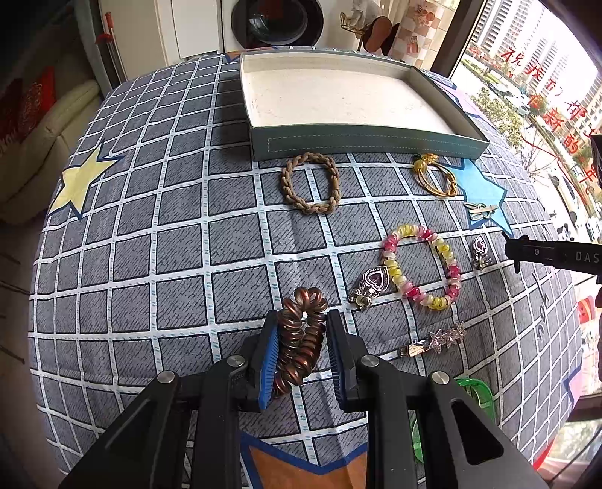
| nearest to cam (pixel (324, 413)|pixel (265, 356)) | pixel (265, 356) |
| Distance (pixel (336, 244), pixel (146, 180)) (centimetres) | 17.6 |
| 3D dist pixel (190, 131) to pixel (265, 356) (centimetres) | 22.7 |
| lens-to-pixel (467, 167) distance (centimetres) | 21.8 |
